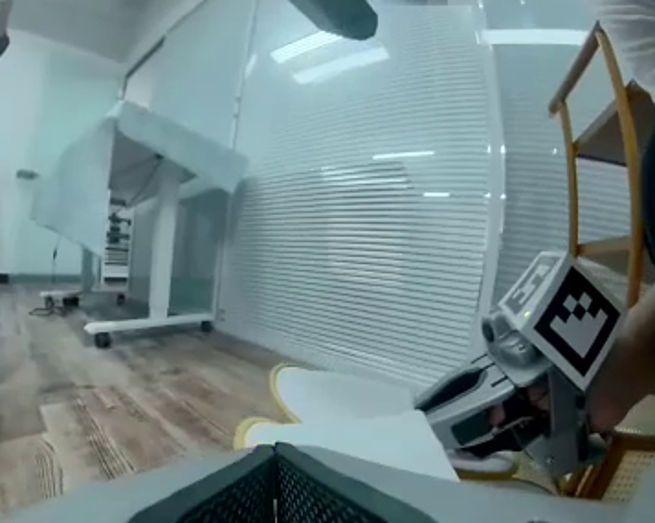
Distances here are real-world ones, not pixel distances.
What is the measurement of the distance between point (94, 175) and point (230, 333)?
2.736 feet

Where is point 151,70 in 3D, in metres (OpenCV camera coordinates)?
(-1.550, -1.924, 2.125)

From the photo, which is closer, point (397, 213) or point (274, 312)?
point (397, 213)

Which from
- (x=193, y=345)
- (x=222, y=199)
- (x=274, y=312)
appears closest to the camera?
(x=193, y=345)

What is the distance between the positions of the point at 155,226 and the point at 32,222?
6.471 feet

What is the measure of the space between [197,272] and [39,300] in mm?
1092

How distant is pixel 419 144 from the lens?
0.873 m

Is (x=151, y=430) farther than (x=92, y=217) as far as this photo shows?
No

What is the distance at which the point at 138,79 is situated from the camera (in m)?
2.222

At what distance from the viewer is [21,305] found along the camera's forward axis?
929mm

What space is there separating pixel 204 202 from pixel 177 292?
1.691 feet

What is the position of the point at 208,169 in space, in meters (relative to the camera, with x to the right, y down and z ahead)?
(-0.428, -0.357, 0.966)

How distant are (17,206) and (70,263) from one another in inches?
27.85

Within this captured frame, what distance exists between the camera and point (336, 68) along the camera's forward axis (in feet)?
3.379

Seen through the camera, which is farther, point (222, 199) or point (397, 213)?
point (222, 199)

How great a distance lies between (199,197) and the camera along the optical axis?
132.9cm

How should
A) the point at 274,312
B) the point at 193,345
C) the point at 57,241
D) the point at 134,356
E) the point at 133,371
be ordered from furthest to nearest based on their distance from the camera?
the point at 57,241 → the point at 274,312 → the point at 193,345 → the point at 134,356 → the point at 133,371

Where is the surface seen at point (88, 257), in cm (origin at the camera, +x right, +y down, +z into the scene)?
(-139.9, -7.9, 128.2)

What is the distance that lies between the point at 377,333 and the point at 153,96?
2302mm

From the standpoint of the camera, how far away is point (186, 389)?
0.562 m

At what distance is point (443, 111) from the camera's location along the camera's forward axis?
0.842 m

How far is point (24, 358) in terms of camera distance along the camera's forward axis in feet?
1.504

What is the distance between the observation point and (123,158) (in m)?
0.963
